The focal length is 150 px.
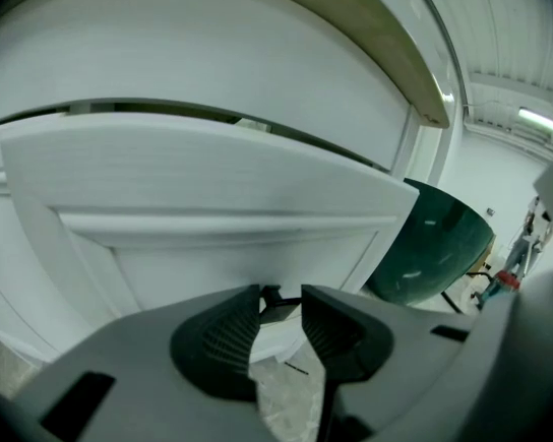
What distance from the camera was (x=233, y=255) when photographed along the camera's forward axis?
0.321 feet

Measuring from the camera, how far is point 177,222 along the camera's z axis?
0.073m

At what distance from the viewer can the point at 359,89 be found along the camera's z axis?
0.093 meters

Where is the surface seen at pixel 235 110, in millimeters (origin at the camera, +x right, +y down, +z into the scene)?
(-27, -70, 83)

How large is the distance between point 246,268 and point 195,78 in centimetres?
12.6

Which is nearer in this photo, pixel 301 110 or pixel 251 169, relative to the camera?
pixel 251 169

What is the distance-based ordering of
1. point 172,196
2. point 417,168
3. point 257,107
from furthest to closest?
point 417,168 > point 257,107 > point 172,196

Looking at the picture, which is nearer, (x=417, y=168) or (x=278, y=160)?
(x=278, y=160)

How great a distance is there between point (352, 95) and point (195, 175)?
131 mm

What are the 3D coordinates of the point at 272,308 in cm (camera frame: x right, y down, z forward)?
(-0.3, 6.3, 10.4)

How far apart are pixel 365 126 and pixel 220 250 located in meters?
0.159

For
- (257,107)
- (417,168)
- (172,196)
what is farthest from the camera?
(417,168)

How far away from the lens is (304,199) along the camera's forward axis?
9.5 cm

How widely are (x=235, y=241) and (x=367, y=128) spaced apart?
151 millimetres

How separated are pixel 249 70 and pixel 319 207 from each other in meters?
0.101

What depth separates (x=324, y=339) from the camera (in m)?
0.077

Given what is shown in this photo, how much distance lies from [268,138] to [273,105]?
0.047 meters

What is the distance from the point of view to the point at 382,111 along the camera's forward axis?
0.113m

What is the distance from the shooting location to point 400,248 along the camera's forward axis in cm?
61.5

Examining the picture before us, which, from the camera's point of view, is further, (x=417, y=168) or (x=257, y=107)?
(x=417, y=168)

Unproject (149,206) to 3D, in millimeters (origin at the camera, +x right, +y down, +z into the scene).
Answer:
(-62, -6, 64)

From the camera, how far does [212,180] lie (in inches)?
2.75

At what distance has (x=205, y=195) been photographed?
0.073 m
